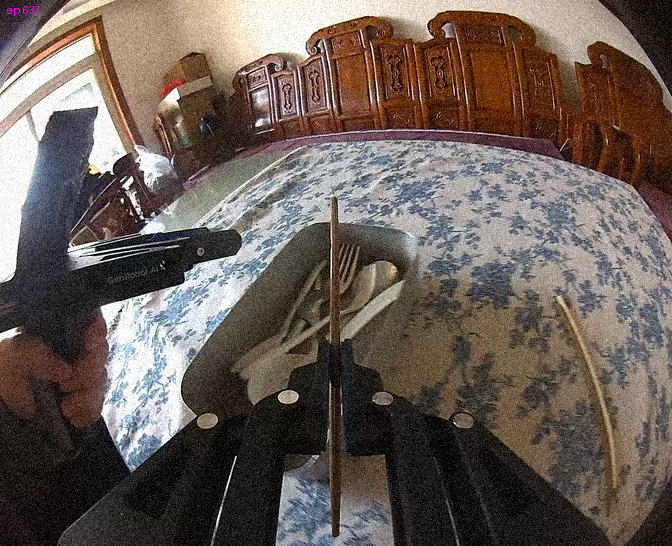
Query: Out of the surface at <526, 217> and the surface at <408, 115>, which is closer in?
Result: Closer: the surface at <526, 217>
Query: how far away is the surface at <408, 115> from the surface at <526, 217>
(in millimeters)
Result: Best guess: 1058 mm.
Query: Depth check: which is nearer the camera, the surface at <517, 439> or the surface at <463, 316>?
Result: the surface at <517, 439>
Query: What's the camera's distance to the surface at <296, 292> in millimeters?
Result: Approximately 264 mm.
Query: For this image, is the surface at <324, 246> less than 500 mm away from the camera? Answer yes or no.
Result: yes
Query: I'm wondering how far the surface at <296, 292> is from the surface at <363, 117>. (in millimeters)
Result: Somewhere around 1268 mm.
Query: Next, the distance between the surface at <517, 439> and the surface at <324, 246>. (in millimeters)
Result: That's roughly 253 mm.
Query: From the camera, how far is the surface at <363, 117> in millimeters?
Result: I'd say 1152 mm.
